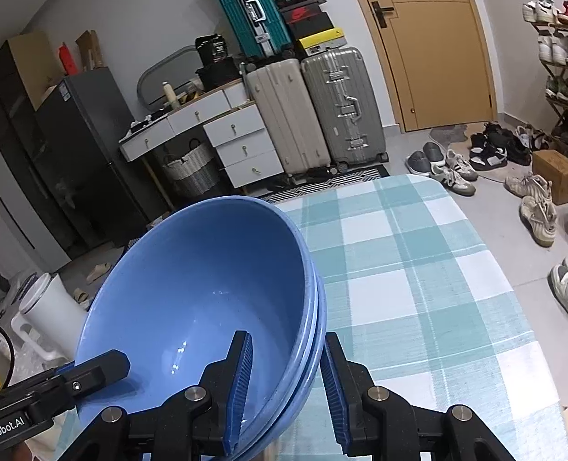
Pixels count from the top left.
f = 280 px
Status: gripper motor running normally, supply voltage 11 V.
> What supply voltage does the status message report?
11 V.
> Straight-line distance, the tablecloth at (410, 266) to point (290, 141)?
1372 millimetres
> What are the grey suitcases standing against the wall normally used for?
They are normally used for carrying clothes and personal belongings when travelling.
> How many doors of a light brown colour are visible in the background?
There is one light brown door visible in the background.
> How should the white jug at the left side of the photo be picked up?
Grasp it by its handle and keep it upright.
